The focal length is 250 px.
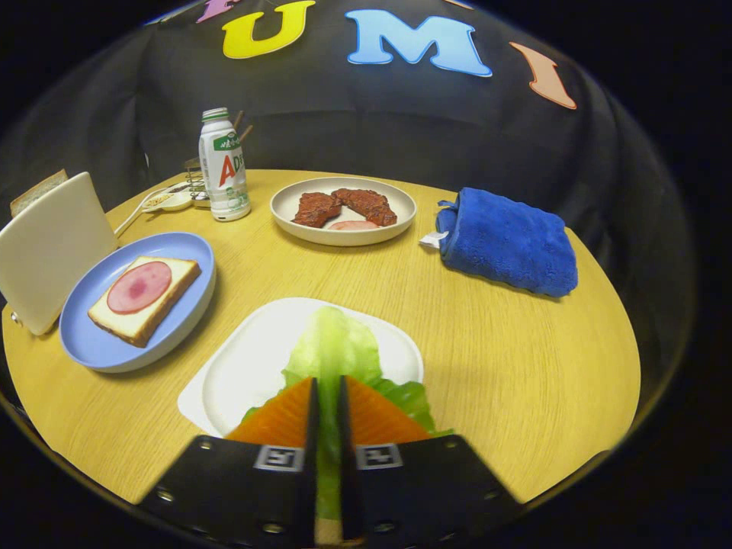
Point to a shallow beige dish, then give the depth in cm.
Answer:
[344,211], 36.8 cm

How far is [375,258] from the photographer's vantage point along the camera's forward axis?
0.292m

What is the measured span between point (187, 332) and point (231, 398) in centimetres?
7.3

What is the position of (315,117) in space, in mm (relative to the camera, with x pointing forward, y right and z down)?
(502, -107, -459)

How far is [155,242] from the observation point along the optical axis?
240mm

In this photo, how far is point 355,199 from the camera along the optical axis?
0.379 meters

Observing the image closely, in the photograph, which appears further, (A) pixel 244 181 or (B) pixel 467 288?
(A) pixel 244 181

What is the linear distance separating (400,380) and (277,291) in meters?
0.147

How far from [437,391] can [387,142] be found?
59.8 cm

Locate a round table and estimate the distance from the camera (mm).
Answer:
[518,366], 180 mm

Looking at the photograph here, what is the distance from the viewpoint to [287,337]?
0.183 meters

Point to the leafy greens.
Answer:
[331,347]

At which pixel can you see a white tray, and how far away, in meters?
(247, 366), 0.155 meters

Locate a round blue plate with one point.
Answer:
(98, 347)

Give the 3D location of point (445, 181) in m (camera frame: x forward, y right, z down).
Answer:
(0.577, 0.211, -0.271)

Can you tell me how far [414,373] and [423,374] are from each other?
1.4 cm

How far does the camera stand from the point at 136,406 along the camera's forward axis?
9.9 cm

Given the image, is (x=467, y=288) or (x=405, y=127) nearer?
(x=467, y=288)

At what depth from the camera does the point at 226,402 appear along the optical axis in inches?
5.00

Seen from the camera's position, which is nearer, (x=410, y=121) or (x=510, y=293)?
(x=510, y=293)

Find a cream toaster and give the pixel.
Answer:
[49,252]

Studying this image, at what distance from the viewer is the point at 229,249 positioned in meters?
0.280

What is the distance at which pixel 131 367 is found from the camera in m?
0.111
